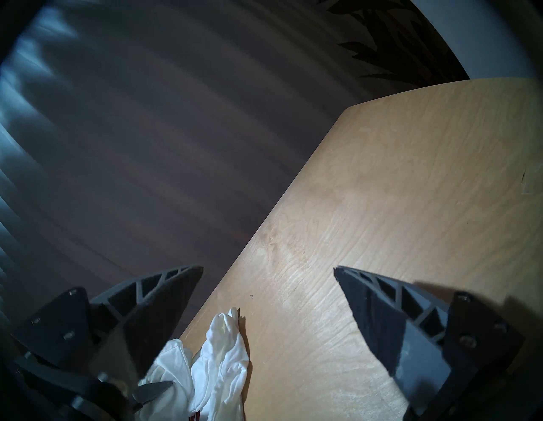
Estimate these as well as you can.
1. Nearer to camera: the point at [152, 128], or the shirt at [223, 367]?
It's the shirt at [223, 367].
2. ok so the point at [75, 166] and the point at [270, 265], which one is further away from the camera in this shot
The point at [75, 166], by depth.
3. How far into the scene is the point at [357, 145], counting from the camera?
I'd say 32 centimetres.
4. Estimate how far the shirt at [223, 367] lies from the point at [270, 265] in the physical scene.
Close to 16 centimetres.
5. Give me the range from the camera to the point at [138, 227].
It's roughly 97 centimetres from the lens.
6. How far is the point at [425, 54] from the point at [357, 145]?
approx 74 centimetres
